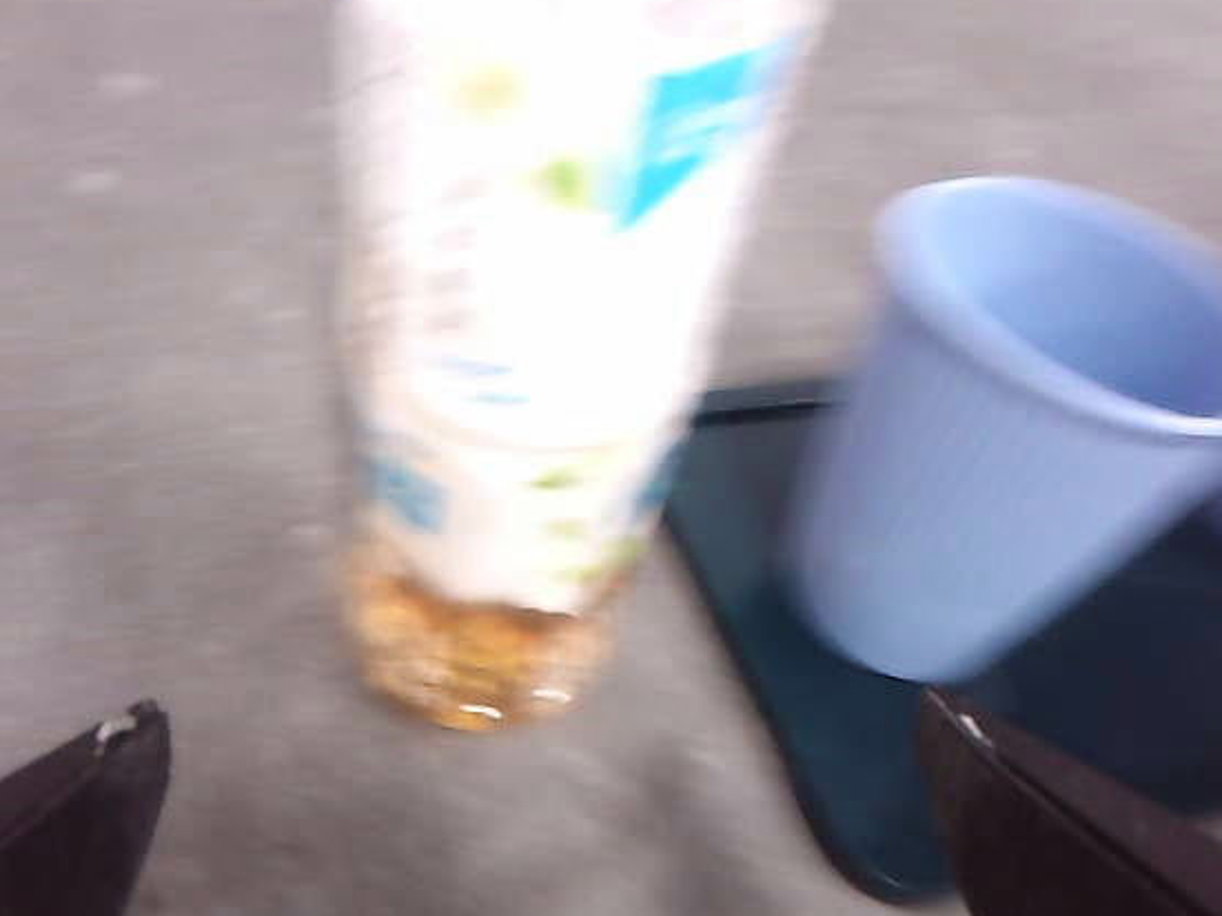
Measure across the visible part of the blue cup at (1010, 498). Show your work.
Real span ≈ 12.8 cm
Edge pixels: (955, 680), (1102, 196)
Span in pixels = √((1102 − 955)² + (680 − 196)²) = 506 px
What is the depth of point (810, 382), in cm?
35.0
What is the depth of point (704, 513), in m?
0.30
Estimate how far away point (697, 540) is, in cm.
29.3
